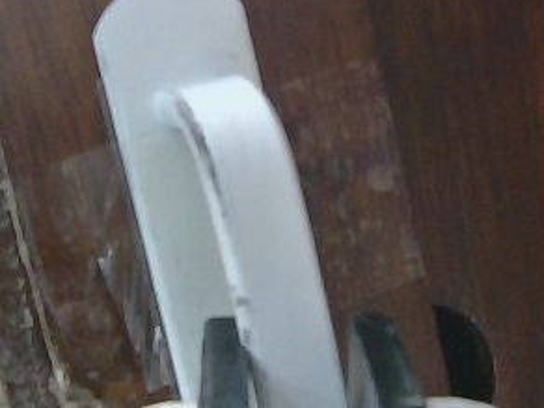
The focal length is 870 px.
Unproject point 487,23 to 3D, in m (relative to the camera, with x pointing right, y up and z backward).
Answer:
(0.051, 0.043, -0.208)

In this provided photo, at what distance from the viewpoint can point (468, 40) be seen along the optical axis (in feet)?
0.678

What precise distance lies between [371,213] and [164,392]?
0.201 ft

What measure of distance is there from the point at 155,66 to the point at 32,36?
0.088ft

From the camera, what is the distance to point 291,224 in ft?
0.486

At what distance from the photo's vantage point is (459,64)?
0.207 m

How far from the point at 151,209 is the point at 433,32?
0.079 metres

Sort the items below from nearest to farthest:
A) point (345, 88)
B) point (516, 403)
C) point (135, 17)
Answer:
point (135, 17), point (345, 88), point (516, 403)

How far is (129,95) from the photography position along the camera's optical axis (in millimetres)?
175

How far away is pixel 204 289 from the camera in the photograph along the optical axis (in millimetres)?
176

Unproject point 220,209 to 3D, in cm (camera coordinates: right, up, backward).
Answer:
(-0.9, -0.1, -14.8)

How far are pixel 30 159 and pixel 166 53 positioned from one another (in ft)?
0.118

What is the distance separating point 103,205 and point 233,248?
4.8 centimetres

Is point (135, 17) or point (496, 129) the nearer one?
point (135, 17)

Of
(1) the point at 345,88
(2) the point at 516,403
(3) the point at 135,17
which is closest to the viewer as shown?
(3) the point at 135,17

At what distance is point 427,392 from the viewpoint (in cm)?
20.9

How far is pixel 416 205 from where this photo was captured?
0.207 m

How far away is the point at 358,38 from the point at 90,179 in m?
0.068

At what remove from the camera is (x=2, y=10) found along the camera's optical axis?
174mm

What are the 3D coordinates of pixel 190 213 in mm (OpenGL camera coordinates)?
(-16, -2, -174)

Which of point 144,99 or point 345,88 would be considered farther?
point 345,88

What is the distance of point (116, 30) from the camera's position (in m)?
0.174

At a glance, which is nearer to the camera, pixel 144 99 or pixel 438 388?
pixel 144 99
